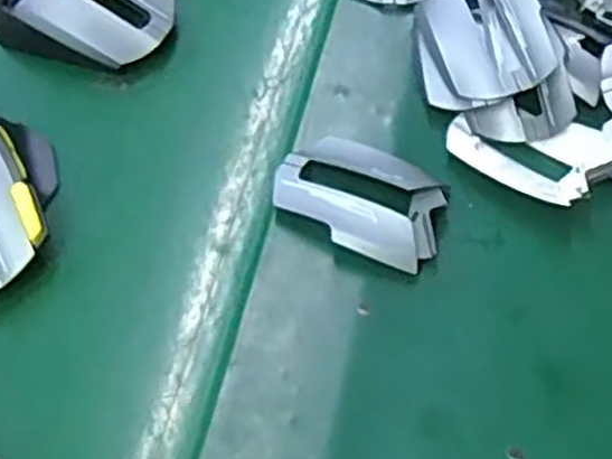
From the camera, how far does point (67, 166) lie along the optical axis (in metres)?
0.420

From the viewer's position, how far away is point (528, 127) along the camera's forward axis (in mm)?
419

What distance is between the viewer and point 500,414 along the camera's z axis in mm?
342

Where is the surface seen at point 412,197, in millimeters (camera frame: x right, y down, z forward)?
(49, -15, 382)

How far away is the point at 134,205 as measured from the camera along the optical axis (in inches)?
16.21

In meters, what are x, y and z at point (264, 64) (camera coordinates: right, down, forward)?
(-0.023, -0.092, 0.464)

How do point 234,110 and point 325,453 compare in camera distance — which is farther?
point 234,110

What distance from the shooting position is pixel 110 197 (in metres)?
0.413

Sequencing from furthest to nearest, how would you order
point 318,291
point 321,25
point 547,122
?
1. point 321,25
2. point 547,122
3. point 318,291

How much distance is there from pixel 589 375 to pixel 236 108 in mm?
225

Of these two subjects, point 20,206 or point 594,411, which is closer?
point 594,411

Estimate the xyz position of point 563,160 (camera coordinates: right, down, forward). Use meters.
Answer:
(0.126, -0.034, 0.402)

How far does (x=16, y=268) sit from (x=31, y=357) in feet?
0.130

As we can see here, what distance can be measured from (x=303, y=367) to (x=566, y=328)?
116 mm

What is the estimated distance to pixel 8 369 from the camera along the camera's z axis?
36.1 cm

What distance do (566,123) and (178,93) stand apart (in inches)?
8.06

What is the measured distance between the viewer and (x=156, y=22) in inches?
17.77

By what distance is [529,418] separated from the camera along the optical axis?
340 millimetres

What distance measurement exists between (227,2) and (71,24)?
0.093 meters

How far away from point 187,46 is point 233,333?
18.4 cm

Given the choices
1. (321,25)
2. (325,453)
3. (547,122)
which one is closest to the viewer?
(325,453)

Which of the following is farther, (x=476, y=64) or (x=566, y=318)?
(x=476, y=64)

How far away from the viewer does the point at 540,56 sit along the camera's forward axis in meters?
0.403
